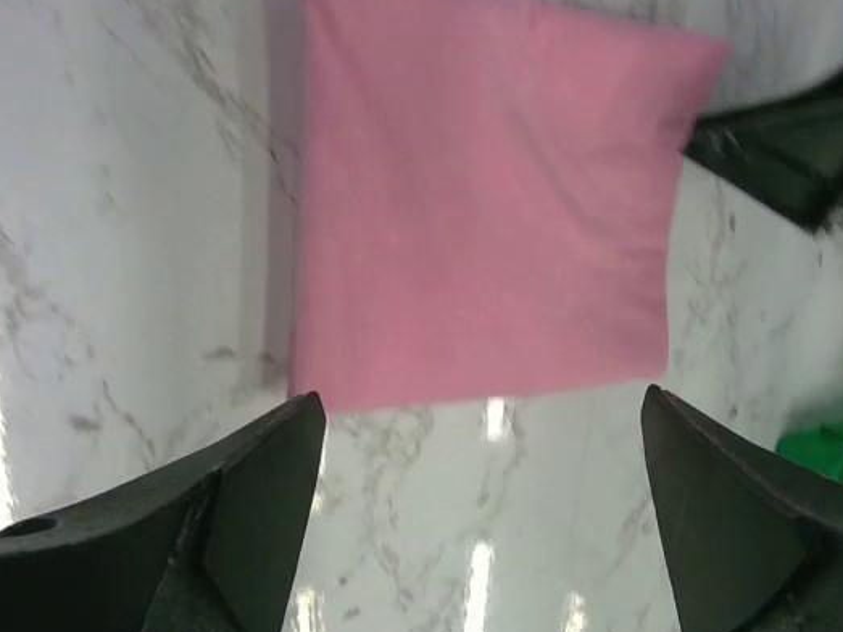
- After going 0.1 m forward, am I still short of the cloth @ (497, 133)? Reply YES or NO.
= YES
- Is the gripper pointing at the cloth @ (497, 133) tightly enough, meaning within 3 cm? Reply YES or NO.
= NO
